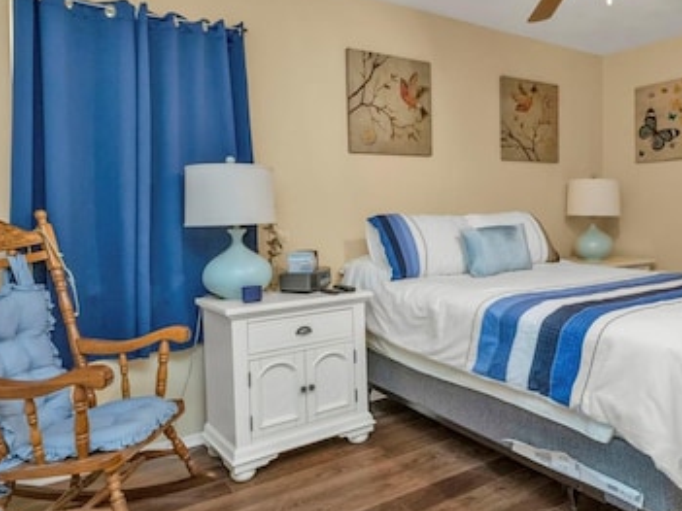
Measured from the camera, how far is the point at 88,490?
241 centimetres

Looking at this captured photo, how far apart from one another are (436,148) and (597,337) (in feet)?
7.07

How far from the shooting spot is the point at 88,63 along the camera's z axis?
8.64 feet

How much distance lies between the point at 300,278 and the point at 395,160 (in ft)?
3.69

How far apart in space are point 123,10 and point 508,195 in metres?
2.65

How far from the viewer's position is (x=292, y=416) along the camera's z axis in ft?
8.73

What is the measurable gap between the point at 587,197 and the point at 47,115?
11.1 feet

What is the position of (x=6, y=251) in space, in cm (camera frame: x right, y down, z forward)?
(-123, -2, 235)

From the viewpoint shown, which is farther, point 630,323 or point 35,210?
point 35,210

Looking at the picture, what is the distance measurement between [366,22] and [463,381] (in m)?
2.22

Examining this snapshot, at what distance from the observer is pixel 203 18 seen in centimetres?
291

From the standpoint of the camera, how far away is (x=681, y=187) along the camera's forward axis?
3794 mm

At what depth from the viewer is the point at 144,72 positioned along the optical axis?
2.69 m

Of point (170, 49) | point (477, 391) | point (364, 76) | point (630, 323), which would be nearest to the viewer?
point (630, 323)

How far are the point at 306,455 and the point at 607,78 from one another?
378 centimetres

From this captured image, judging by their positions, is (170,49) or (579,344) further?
(170,49)

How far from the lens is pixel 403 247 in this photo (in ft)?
10.1

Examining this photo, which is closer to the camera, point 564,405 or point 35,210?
point 564,405

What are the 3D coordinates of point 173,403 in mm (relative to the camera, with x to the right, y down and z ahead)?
(-613, 560, 2286)

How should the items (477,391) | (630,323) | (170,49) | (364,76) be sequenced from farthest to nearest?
(364,76) → (170,49) → (477,391) → (630,323)

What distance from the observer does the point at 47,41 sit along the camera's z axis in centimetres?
252

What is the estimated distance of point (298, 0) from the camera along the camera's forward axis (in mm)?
3141

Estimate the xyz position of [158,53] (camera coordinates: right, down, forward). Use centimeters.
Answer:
(-84, -97, 278)
